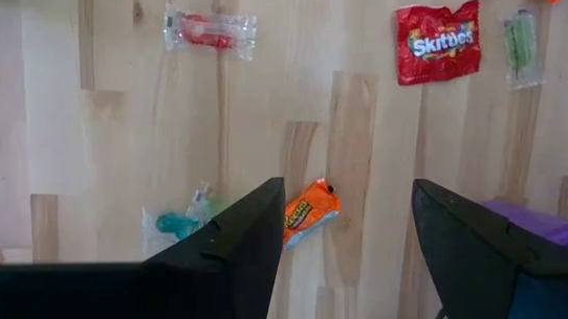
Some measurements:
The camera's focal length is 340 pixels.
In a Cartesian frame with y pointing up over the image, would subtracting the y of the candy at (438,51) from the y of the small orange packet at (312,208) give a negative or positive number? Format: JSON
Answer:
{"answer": "negative"}
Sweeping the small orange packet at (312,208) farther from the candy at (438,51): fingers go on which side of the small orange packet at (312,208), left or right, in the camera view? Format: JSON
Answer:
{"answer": "right"}
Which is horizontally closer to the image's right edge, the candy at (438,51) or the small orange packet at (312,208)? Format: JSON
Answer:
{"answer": "the candy"}
